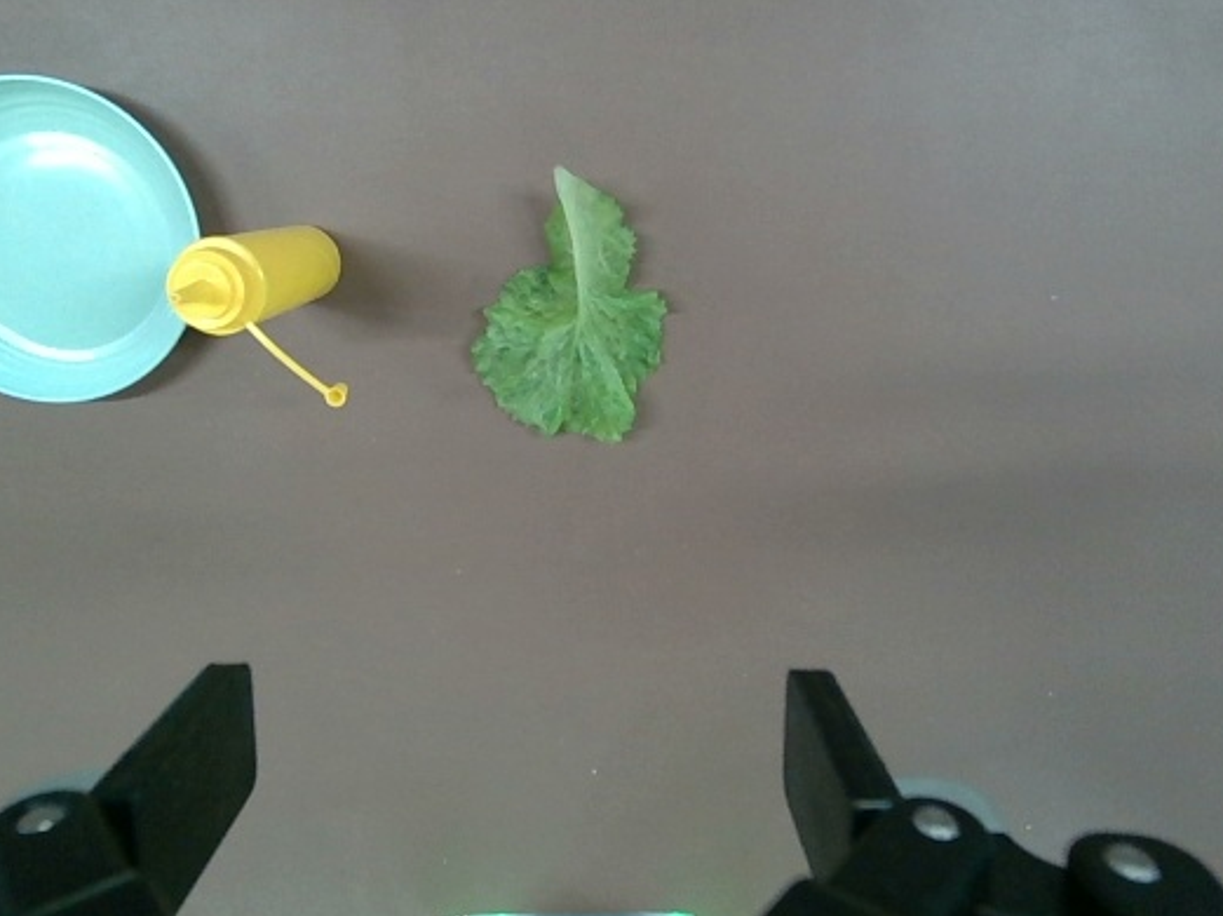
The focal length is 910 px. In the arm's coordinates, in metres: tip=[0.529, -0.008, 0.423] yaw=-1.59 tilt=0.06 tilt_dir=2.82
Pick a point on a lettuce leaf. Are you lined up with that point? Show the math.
Lettuce leaf: pixel (564, 355)
Where the gripper would land: (576, 340)
Offset right in the image: about -0.008 m
Offset up in the image: about -0.009 m
Image right, in the arm's axes = (cos(yaw), sin(yaw)) = (cos(-1.59), sin(-1.59)) = (-0.019, -1.000)
Image up, in the arm's axes = (-sin(yaw), cos(yaw)) = (1.000, -0.019)
Move = offset right * image right + offset up * image up = -0.008 * (-0.019, -1.000) + (-0.009) * (1.000, -0.019) = (-0.009, 0.008) m
Target = tip + move = (0.529, -0.008) + (-0.009, 0.008) = (0.520, 0.000) m
Distance to move = sqrt((-0.009)^2 + 0.008^2) = 0.012 m
Lined up (within 0.02 m)? 0.012 < 0.02, so yes
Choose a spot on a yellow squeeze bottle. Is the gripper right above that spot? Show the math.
Yellow squeeze bottle: pixel (231, 285)
Where the gripper would land: (576, 340)
Offset right in the image: about -0.160 m
Offset up in the image: about 0.049 m
Image right, in the arm's axes = (cos(yaw), sin(yaw)) = (cos(-1.59), sin(-1.59)) = (-0.019, -1.000)
Image up, in the arm's axes = (-sin(yaw), cos(yaw)) = (1.000, -0.019)
Move = offset right * image right + offset up * image up = -0.160 * (-0.019, -1.000) + 0.049 * (1.000, -0.019) = (0.052, 0.159) m
Target = tip + move = (0.529, -0.008) + (0.052, 0.159) = (0.581, 0.151) m
Distance to move = sqrt(0.052^2 + 0.159^2) = 0.167 m
Lined up (within 0.02 m)? 0.167 >= 0.02, so no
